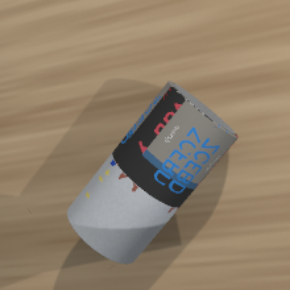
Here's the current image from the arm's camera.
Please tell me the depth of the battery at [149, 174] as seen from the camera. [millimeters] Approximately 143 mm.
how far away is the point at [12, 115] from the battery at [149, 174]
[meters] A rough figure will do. It's about 0.07 m.
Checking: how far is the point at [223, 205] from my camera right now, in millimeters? Approximately 160 mm.
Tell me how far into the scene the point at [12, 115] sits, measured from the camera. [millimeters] 194 mm.
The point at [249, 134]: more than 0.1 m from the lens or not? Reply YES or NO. YES
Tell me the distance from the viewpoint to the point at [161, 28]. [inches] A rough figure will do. Approximately 7 in.
